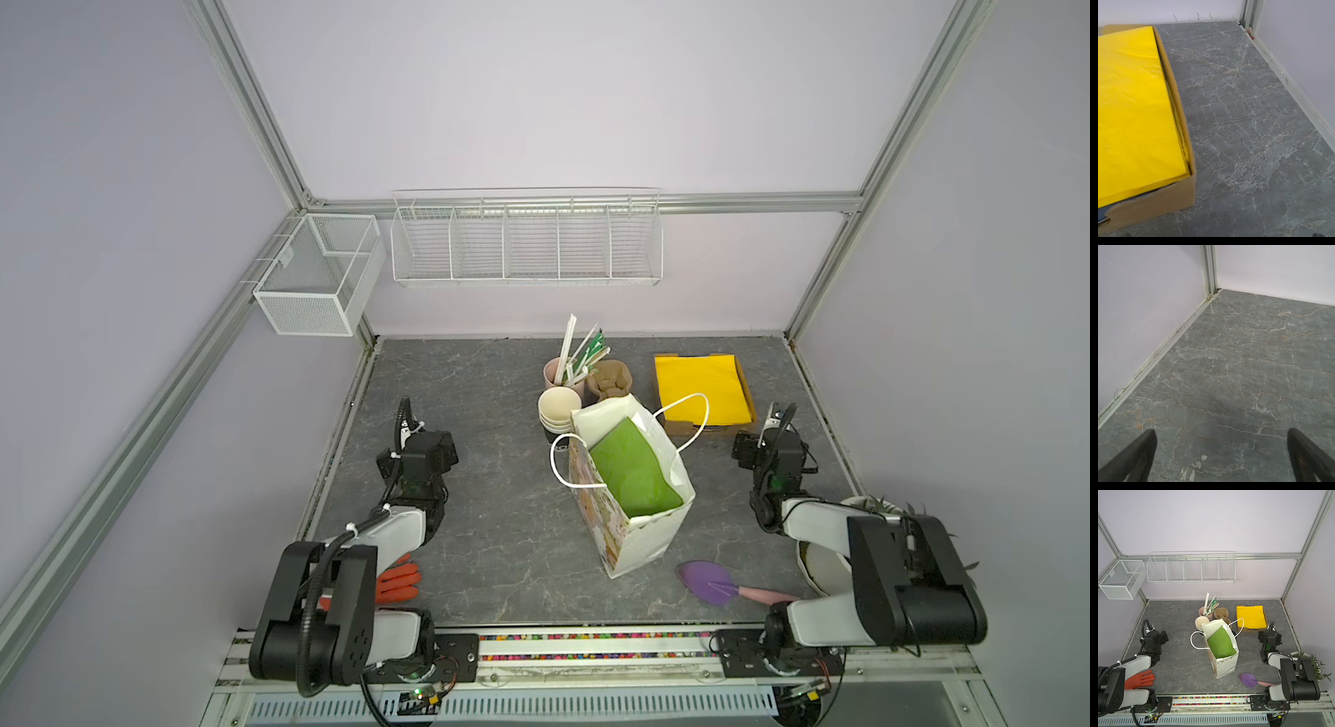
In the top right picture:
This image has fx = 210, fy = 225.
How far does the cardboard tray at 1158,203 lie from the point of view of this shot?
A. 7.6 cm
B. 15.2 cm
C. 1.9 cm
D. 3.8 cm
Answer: B.
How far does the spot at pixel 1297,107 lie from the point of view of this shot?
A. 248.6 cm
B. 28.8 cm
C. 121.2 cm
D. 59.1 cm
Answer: B.
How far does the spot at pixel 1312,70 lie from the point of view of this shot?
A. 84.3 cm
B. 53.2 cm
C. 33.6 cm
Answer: C.
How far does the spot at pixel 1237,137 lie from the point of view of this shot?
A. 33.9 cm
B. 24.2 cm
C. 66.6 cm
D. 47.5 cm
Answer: B.
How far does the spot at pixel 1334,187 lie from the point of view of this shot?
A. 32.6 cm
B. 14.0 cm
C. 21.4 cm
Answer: C.
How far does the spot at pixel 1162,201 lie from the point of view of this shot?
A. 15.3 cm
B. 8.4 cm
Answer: A.
